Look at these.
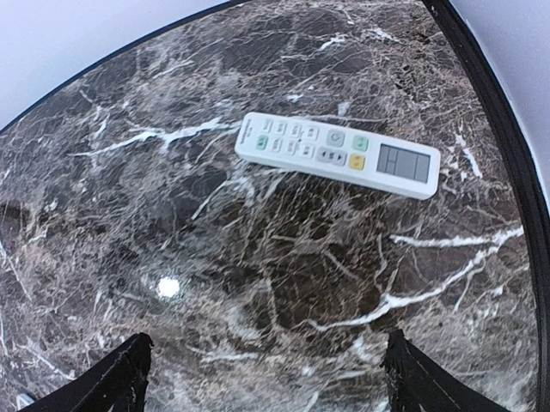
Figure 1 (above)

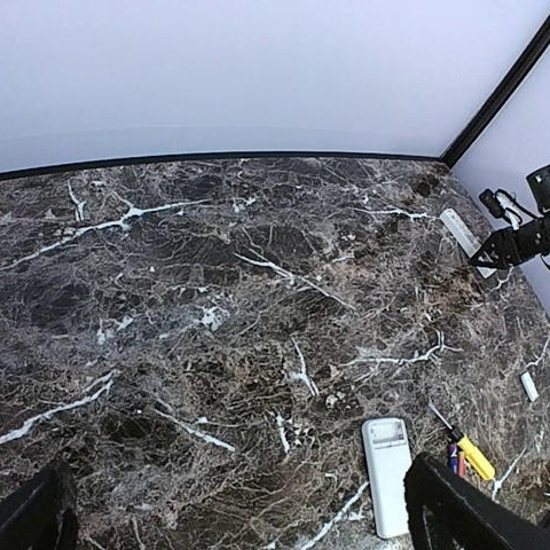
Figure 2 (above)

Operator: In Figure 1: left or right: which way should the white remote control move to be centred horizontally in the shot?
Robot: Left
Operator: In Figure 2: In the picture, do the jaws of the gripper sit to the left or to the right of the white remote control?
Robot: Left
